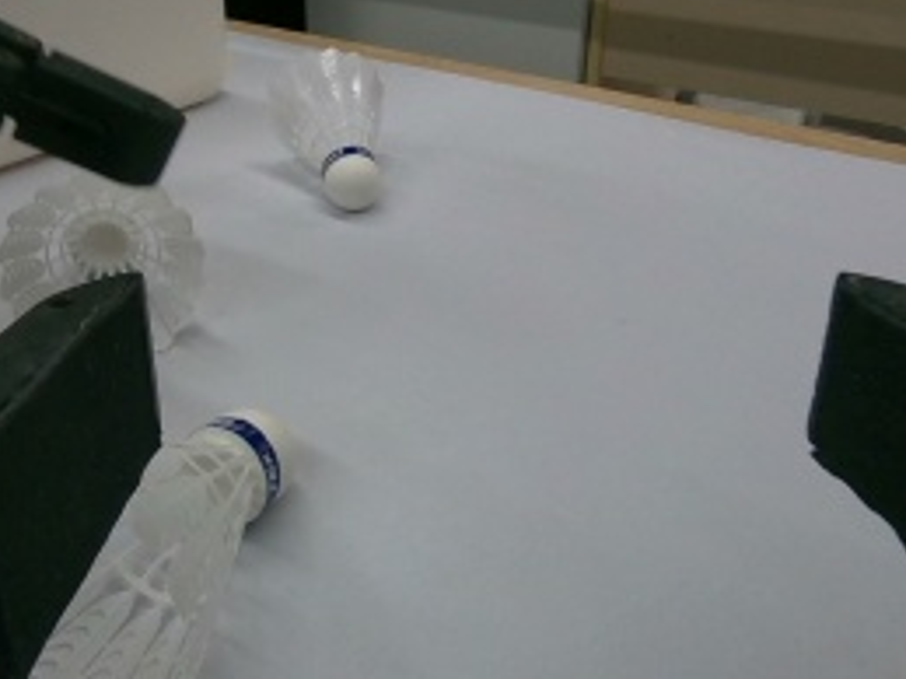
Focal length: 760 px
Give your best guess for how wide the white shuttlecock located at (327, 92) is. 2.0in.
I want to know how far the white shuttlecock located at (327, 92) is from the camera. 14.2in.
